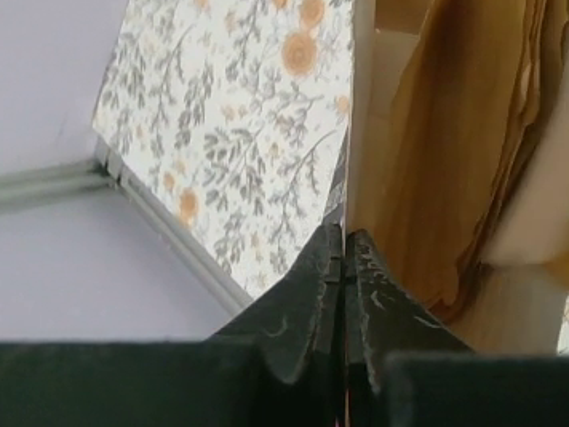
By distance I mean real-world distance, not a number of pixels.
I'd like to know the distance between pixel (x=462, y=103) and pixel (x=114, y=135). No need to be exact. About 66 centimeters.
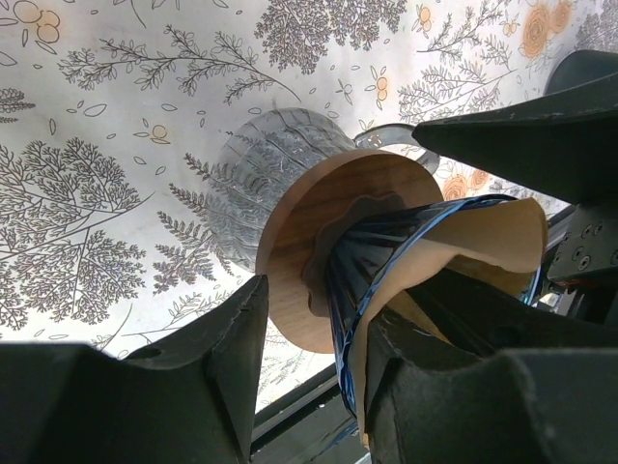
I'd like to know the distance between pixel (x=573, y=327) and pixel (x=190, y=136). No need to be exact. About 20 centimeters.
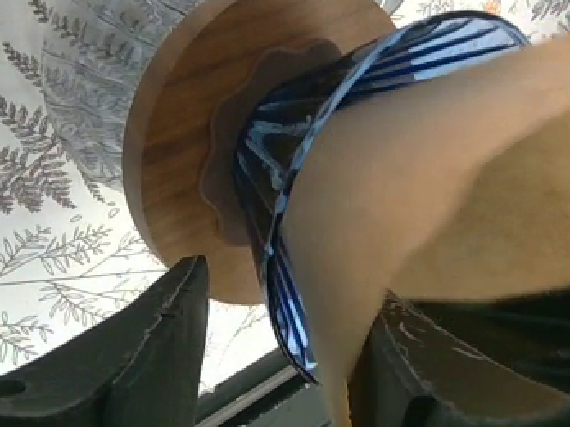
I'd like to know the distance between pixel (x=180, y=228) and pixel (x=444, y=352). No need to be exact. About 11 centimeters.
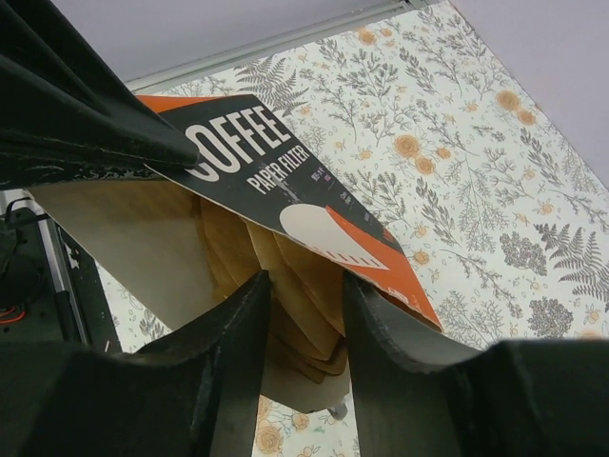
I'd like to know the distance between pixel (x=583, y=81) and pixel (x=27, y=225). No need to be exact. About 78 centimeters.
